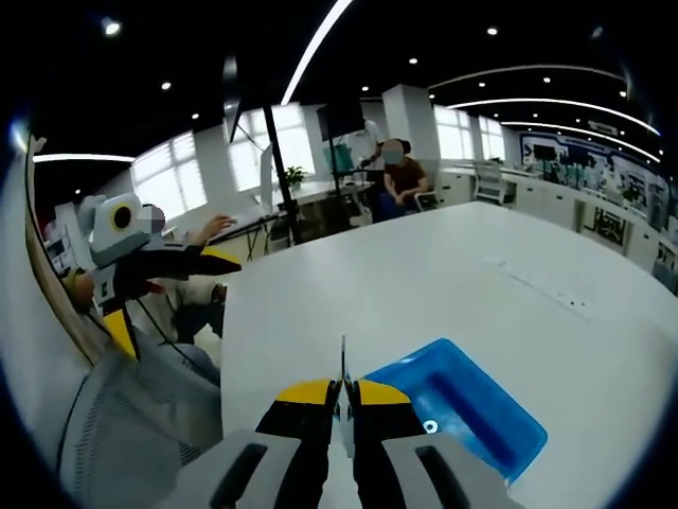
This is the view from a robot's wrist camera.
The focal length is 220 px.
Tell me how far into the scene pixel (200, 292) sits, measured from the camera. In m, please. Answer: 0.860
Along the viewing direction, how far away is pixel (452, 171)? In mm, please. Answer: 2835
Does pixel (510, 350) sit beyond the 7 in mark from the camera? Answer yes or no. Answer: yes
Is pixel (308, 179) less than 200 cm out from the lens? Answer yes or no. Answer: no
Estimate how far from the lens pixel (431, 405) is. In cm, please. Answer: 19.5
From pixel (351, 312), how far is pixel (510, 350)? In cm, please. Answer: 26.2
